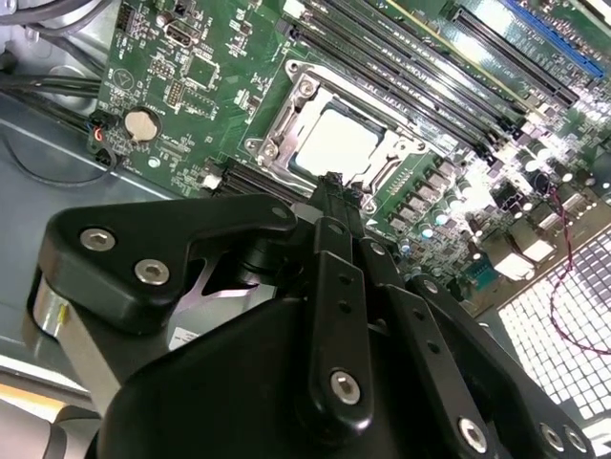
Depth of the point at <554, 225> from the viewer?
[a] 10.0 inches
[b] 7.0 inches
Answer: [a]
Judge whether the point at <461, 221> lies more than 20 inches away from the camera.
[a] Yes
[b] No
Answer: [b]
The point at <157, 196> — depth?
[a] 10.4 inches
[b] 5.3 inches
[c] 2.7 inches
Answer: [a]
the depth at the point at <295, 255>?
[a] 4.4 inches
[b] 2.3 inches
[c] 8.4 inches
[d] 1.2 inches
Answer: [a]
